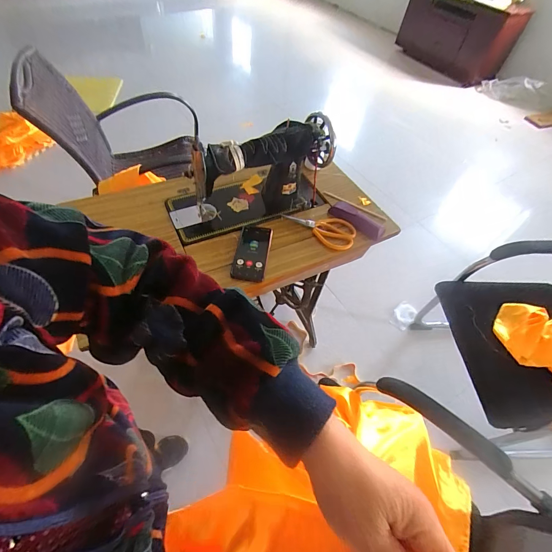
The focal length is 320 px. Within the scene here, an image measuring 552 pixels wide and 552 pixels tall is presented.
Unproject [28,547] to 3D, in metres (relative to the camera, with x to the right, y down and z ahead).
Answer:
(-0.135, 0.147, 0.179)

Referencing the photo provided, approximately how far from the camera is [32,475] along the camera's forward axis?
180 mm

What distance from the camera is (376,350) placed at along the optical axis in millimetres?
1445

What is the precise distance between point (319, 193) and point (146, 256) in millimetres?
690

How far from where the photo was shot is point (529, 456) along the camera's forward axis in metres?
1.259

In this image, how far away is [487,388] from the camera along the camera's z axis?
1.066 metres

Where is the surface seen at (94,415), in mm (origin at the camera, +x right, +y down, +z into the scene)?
(-137, 104, 241)

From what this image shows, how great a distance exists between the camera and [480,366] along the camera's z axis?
3.502 feet

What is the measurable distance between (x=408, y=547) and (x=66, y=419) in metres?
0.228

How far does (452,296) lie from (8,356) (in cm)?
124.0

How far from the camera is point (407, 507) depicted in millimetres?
213

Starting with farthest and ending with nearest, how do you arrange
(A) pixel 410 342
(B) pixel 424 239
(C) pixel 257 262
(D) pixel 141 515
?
(B) pixel 424 239 > (A) pixel 410 342 > (C) pixel 257 262 > (D) pixel 141 515

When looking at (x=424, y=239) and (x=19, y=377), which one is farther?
(x=424, y=239)

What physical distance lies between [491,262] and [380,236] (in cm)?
53.3

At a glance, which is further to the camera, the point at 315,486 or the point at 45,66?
the point at 45,66

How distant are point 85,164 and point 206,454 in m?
1.096

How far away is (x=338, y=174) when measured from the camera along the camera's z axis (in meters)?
0.954

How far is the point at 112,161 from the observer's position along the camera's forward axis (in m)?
1.408

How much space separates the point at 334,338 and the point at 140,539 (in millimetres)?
1270

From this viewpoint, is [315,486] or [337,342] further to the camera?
[337,342]

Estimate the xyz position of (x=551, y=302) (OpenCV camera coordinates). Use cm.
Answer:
(93.5, 8.3, 114.1)

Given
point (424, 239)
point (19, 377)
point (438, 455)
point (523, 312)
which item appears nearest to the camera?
point (19, 377)

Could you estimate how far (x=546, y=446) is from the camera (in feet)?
4.214
